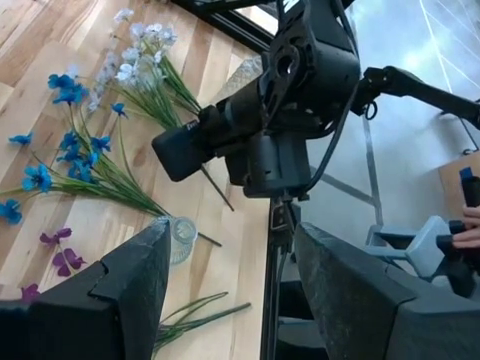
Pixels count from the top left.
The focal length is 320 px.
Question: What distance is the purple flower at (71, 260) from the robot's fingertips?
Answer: 0.329 m.

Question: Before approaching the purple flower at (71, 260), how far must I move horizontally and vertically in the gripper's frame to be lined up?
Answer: 0.172 m left, 0.161 m down.

